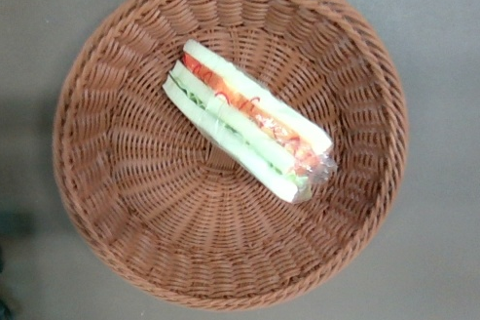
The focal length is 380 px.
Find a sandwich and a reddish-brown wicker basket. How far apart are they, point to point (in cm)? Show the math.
Sandwich: at (249, 123), depth ≈ 25.9 cm
Reddish-brown wicker basket: at (129, 217), depth ≈ 37.8 cm
Offset across the image ≈ 12.4 cm
Depth offset = 37.8 - 25.9 = 11.9 cm
Straight-line distance = √(offset across the image² + depth offset²) = √(12.4² + 11.9²) = 17.2 cm
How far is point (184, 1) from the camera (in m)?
0.282
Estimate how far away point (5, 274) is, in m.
0.421
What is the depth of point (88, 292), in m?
0.428
